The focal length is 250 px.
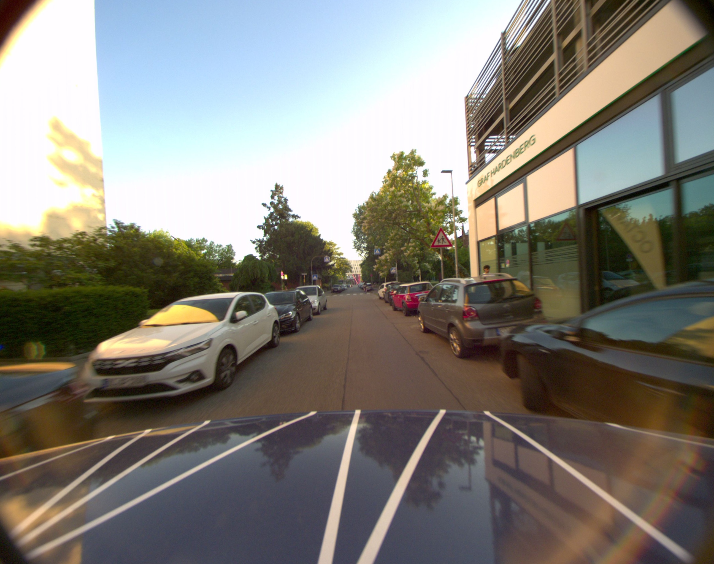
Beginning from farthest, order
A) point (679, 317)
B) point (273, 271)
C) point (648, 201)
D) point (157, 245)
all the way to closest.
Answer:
point (273, 271) > point (157, 245) > point (648, 201) > point (679, 317)

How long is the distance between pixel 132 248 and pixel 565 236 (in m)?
16.8

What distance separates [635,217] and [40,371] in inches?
519

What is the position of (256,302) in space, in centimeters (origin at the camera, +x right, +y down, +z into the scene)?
(-250, 44, 616)

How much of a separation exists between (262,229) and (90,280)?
131ft

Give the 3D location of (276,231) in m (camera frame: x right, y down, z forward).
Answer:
(-15.06, -9.79, 46.43)

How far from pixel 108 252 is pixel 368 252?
42.2 m

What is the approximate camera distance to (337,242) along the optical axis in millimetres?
69839

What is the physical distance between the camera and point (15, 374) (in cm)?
531

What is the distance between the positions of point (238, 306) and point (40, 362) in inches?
195

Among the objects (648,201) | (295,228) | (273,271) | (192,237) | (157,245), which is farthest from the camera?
(192,237)

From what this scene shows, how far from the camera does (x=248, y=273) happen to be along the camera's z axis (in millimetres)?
35497

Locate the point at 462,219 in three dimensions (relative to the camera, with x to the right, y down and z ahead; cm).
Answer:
(809, -505, 1950)

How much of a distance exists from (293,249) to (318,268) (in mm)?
8143

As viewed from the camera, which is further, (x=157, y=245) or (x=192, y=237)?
(x=192, y=237)

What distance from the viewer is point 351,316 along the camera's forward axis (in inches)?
504

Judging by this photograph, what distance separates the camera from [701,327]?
58.6 inches

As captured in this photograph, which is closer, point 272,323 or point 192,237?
point 272,323

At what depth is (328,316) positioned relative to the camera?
13.2 m

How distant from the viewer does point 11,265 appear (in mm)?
6682

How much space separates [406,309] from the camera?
10.8 meters

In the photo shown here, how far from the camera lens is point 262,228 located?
146 ft

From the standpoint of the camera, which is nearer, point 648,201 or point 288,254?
point 648,201
